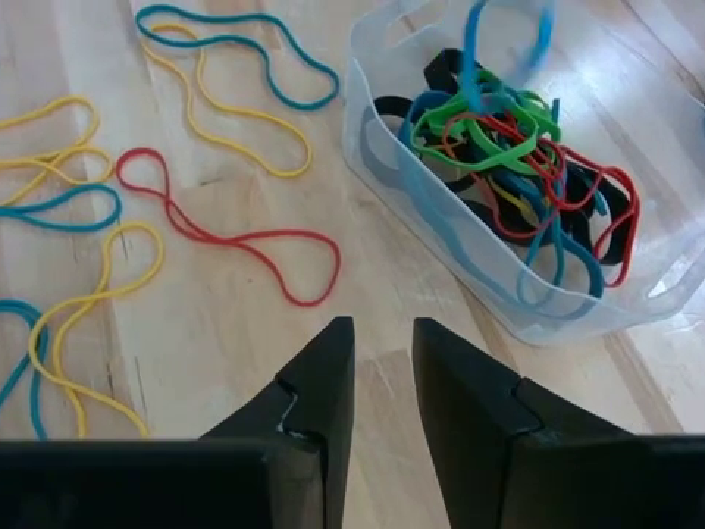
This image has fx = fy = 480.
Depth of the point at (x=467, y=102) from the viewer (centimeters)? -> 26.4 centimeters.
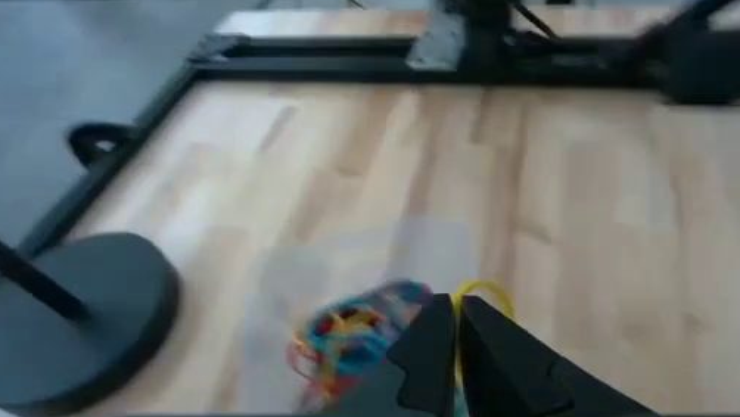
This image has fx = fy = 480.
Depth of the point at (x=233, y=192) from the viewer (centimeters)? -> 47.9 centimeters.
